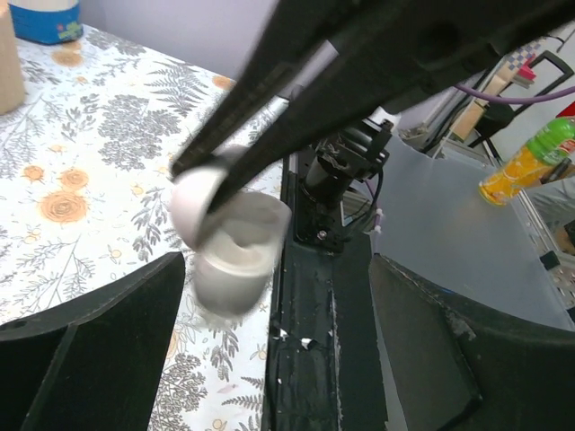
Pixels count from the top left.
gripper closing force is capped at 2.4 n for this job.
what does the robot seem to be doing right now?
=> handling a small pale object
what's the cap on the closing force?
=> 2.4 n
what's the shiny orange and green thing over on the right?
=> bottle
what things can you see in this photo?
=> there's a black gripper, a blurry pale object, a floral tablecloth, black robot hardware, a purple cable and a bottle with orange and green on it.
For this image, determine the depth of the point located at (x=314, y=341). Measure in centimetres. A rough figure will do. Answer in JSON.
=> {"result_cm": 38}
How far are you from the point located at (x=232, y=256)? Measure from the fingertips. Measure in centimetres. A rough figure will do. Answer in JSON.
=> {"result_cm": 5}
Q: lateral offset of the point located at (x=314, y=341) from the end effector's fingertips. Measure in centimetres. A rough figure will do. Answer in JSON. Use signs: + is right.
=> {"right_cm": 4}
